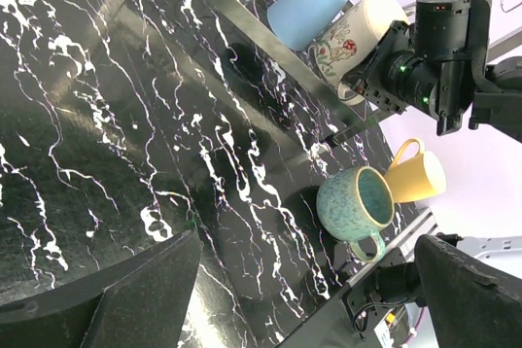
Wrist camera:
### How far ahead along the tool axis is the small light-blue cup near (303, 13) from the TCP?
around 42.1 centimetres

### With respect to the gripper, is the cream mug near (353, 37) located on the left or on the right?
right

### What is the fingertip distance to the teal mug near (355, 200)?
around 37.1 centimetres

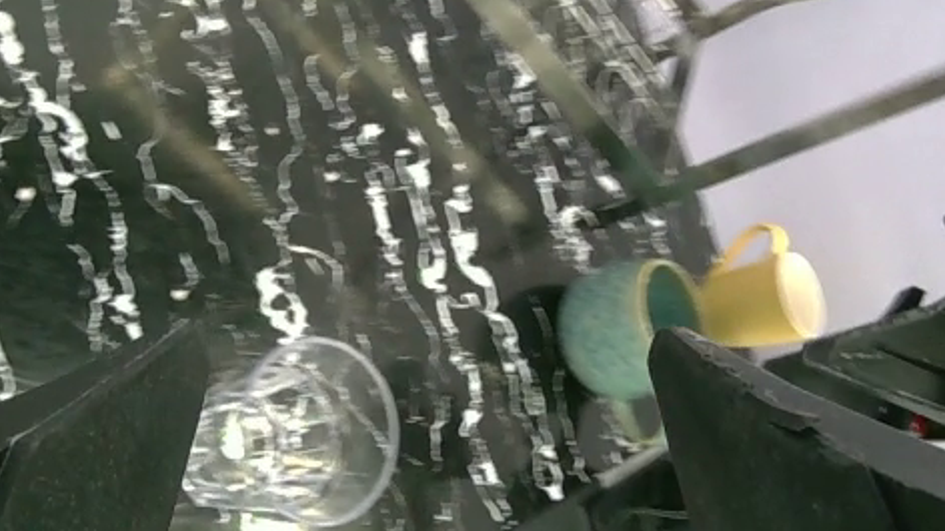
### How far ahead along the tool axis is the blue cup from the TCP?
around 24.7 centimetres

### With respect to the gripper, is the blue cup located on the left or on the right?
right

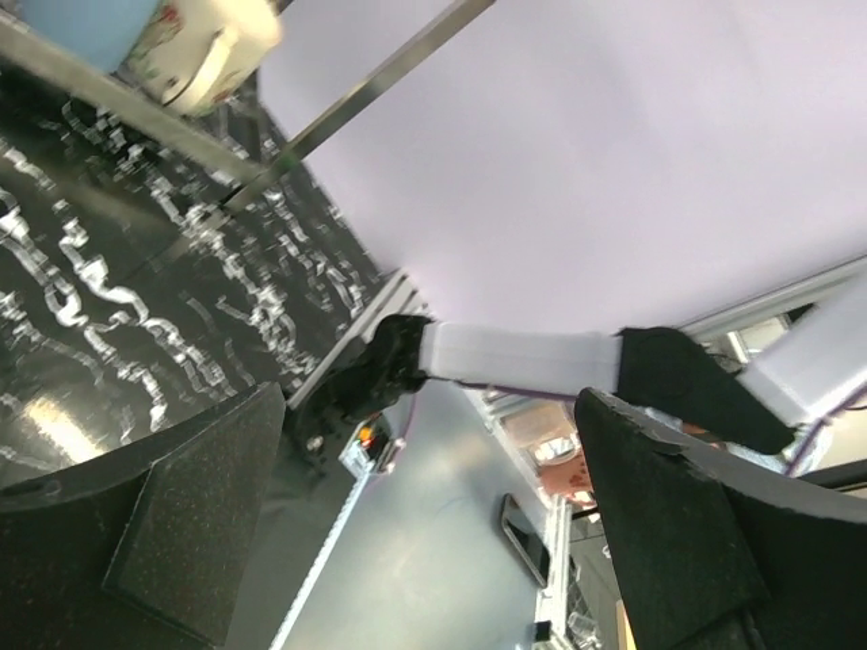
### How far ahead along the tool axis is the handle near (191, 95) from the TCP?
around 37.7 centimetres

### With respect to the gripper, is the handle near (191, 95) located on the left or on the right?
left

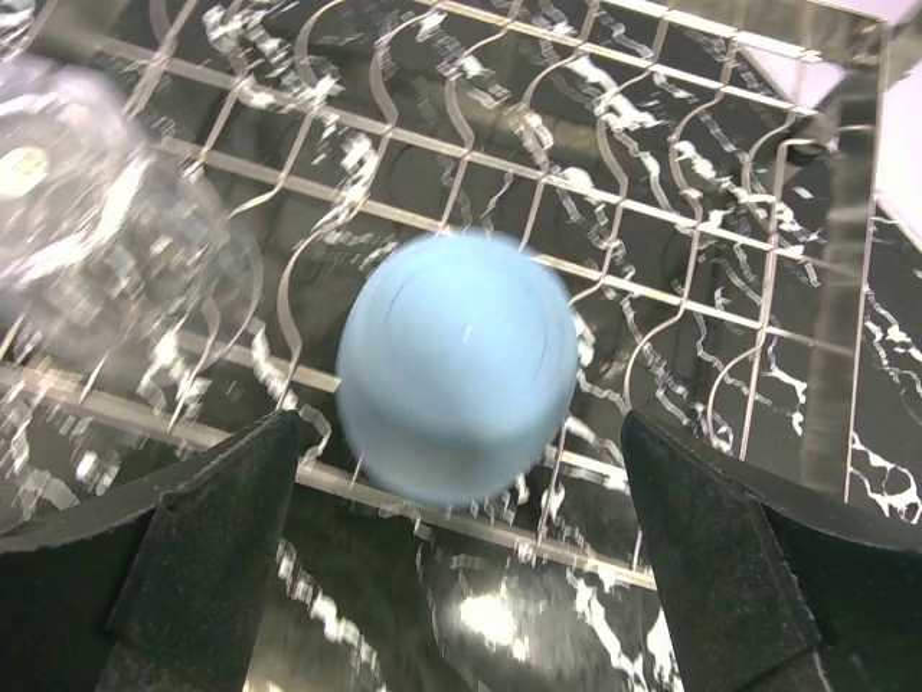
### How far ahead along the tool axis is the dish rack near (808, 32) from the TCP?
around 23.4 centimetres

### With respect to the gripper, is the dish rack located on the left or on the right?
right

